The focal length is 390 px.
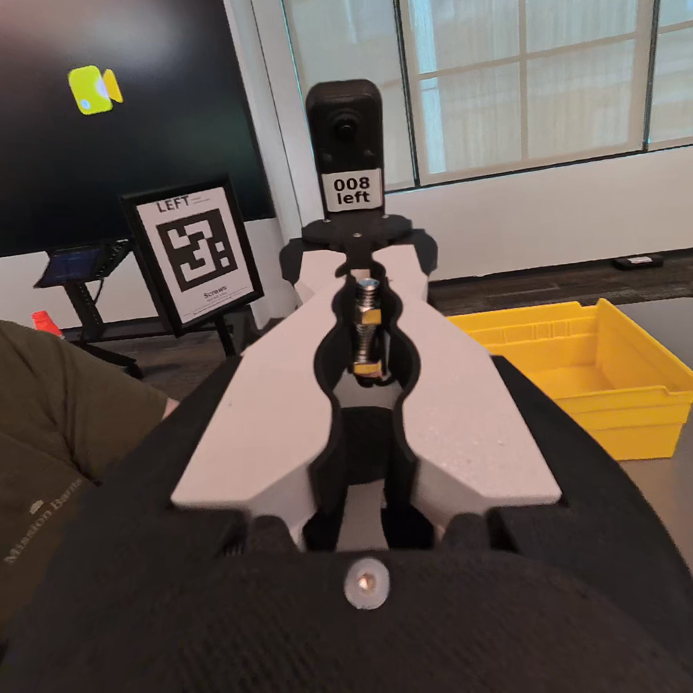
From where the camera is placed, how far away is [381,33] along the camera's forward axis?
2.331 meters

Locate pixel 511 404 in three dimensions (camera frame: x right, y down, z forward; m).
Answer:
(0.035, 0.011, 0.080)

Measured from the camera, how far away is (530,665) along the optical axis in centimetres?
4.6

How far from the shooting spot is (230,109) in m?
1.287

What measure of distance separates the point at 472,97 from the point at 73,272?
2497 millimetres

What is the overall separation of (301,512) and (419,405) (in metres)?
0.030

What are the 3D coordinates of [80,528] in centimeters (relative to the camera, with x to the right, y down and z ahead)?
(-4.0, 2.7, 6.6)

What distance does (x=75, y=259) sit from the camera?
1.620 metres

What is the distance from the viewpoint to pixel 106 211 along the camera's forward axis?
1.543 meters

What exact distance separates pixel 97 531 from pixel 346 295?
80mm

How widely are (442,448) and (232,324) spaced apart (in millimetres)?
1782

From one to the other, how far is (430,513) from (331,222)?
0.713 ft

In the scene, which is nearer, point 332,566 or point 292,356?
point 332,566

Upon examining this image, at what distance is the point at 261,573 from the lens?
0.181 ft

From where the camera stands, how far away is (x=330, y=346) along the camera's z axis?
102 mm

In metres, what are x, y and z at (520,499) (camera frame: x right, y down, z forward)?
(0.029, 0.025, 0.065)

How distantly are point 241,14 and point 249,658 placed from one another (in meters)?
2.953

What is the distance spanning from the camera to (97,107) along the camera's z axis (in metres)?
1.355

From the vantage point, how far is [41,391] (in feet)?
1.282
